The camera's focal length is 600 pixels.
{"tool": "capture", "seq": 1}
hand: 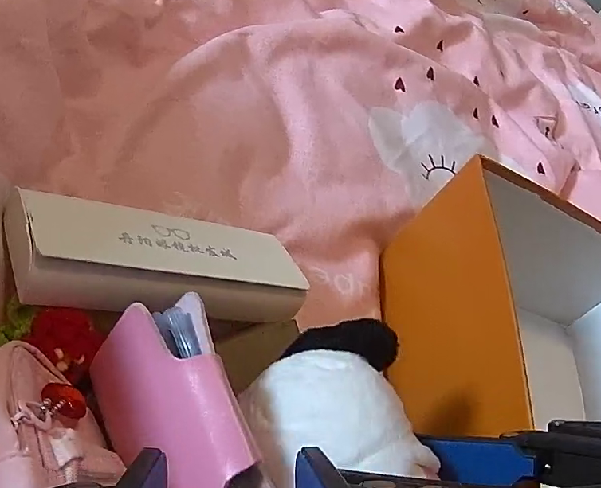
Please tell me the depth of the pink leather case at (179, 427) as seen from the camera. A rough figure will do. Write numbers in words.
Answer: twenty centimetres
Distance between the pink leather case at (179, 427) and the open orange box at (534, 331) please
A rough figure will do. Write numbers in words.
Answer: thirty-seven centimetres
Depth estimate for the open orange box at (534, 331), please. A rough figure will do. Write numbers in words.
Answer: forty-eight centimetres
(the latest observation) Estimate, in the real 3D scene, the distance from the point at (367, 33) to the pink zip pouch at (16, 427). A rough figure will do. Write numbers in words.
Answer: forty-five centimetres
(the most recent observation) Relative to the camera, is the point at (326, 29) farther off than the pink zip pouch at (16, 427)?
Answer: yes
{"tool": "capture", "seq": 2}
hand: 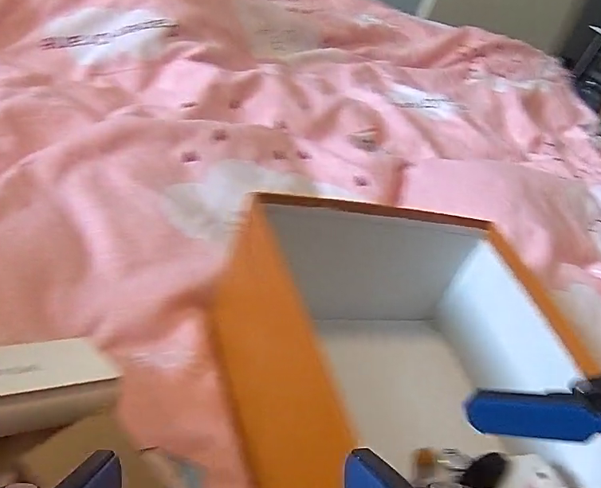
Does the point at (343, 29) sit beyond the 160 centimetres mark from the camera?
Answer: no
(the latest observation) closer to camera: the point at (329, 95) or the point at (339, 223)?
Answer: the point at (339, 223)
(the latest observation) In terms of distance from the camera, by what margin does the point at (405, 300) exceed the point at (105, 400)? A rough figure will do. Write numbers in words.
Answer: nineteen centimetres
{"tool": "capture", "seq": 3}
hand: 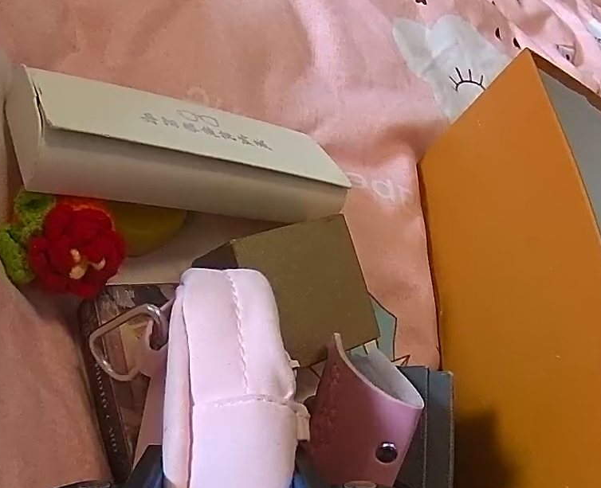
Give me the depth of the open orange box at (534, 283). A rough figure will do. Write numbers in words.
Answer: twenty-seven centimetres
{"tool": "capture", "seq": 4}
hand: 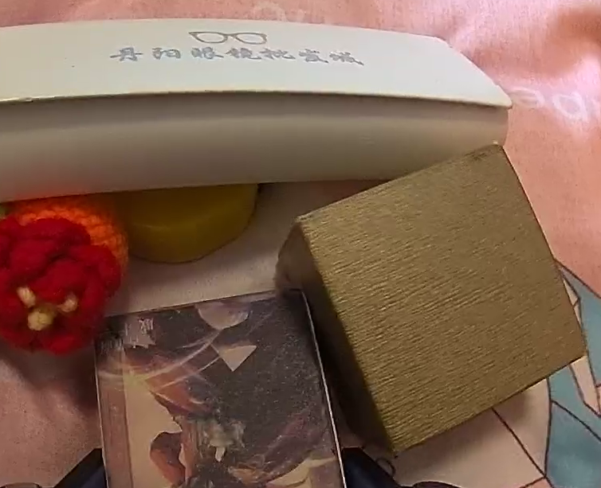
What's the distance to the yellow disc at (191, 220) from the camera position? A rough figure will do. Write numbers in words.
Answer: sixteen centimetres
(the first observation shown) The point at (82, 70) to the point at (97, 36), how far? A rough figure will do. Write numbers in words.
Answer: four centimetres
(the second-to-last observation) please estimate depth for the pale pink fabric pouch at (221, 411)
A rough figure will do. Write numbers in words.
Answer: twelve centimetres
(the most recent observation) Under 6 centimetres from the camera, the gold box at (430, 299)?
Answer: no
